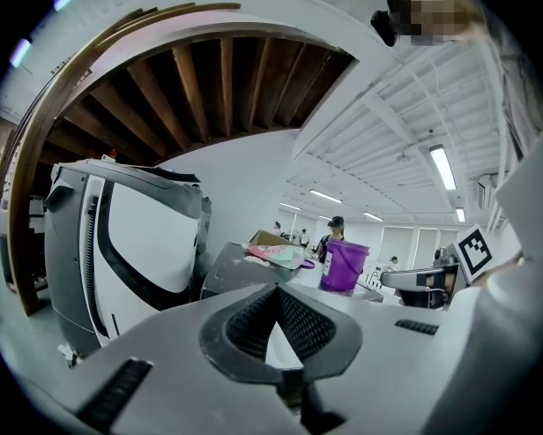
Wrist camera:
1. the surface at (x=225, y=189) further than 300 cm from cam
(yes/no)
no
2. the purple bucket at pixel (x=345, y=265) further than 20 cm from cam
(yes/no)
yes
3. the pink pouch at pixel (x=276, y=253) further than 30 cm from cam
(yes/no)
yes
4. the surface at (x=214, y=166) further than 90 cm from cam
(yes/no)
yes
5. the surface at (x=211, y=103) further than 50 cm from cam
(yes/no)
yes
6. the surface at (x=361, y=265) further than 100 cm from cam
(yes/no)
no
